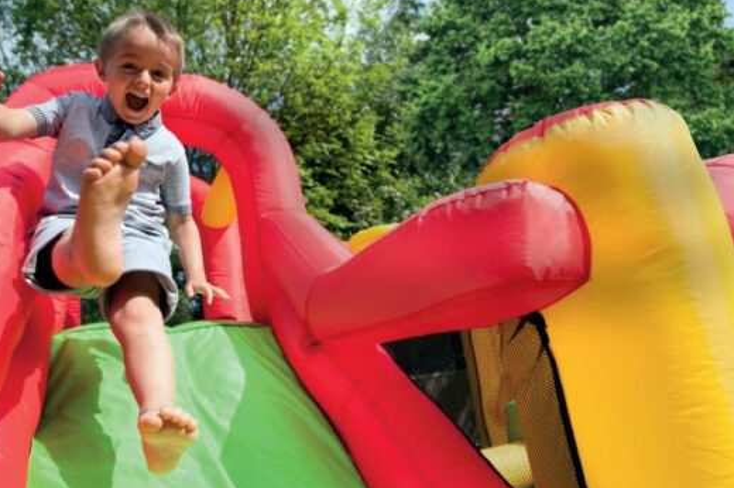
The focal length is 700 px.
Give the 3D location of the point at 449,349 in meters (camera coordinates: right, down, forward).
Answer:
(0.57, 0.72, 4.78)

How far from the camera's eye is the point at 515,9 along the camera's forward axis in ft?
41.7

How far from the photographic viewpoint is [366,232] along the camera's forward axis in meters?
3.18

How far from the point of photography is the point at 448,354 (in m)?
4.73

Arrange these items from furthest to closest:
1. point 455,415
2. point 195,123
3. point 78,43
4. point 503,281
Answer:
1. point 78,43
2. point 455,415
3. point 195,123
4. point 503,281

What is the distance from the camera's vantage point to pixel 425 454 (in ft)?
5.33

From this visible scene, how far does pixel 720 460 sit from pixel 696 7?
13.0 metres

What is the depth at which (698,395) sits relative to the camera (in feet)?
4.32

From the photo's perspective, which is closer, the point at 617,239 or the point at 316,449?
the point at 617,239

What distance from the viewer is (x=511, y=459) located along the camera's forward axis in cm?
261

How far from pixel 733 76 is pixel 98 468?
16.7 metres

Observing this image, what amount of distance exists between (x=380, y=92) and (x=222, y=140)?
946 centimetres

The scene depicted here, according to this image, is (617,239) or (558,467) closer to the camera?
(617,239)

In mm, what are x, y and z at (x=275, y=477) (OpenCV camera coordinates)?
(-217, 557, 1658)

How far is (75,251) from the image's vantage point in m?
1.29

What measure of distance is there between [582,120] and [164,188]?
1.08 meters

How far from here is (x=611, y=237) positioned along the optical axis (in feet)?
4.71

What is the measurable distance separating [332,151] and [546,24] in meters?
4.64

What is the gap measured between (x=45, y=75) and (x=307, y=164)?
7.40 m

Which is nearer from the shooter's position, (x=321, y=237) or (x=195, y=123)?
(x=321, y=237)

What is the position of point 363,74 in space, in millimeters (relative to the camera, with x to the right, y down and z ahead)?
(-51, -2456, 10143)

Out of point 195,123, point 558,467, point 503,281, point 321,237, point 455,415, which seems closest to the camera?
point 503,281

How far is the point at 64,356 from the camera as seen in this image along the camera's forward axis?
6.43ft
